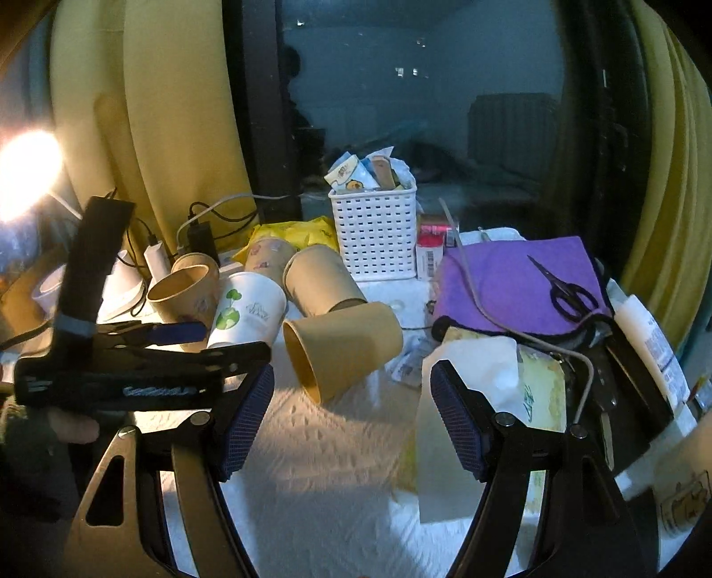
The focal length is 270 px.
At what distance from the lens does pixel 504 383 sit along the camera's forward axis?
0.444 feet

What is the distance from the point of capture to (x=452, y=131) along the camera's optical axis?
0.458 m

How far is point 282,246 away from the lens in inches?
12.87

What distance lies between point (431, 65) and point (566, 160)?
0.484 metres

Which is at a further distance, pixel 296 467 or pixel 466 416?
pixel 296 467

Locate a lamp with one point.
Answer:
(27, 174)

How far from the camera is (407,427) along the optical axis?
0.592 feet

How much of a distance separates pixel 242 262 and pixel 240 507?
0.969ft

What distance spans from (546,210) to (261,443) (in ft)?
2.439

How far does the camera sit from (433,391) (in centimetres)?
10.9

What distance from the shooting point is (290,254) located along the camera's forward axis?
32.6 cm

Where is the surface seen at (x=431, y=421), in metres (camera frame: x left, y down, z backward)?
(-0.041, 0.067, -0.126)

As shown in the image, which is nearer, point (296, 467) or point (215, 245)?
point (296, 467)

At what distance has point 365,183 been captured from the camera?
1.021ft

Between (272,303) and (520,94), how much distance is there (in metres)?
0.695

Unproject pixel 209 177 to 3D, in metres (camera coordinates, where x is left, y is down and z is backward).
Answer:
(0.214, -0.170, -0.345)

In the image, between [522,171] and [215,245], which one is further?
[522,171]

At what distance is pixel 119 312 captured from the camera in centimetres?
33.3

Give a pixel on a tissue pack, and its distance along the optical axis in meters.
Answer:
[482,364], 0.150 meters
